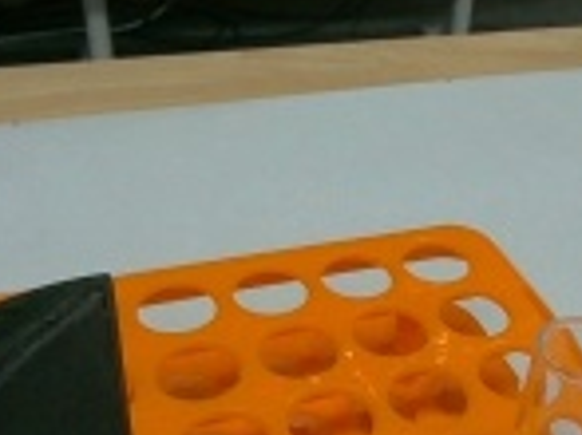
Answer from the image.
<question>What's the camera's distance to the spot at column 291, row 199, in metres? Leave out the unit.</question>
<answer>0.342</answer>
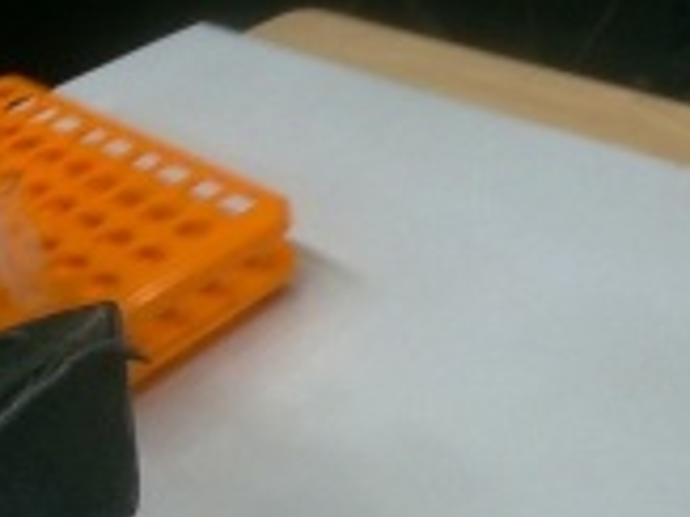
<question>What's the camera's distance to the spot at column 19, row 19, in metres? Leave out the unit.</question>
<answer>1.280</answer>
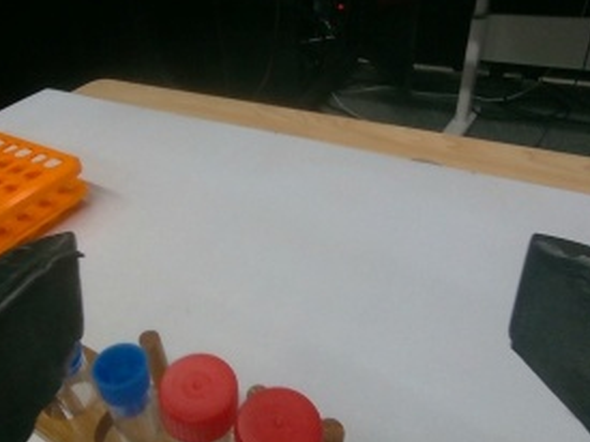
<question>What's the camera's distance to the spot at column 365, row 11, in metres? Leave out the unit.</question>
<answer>2.079</answer>
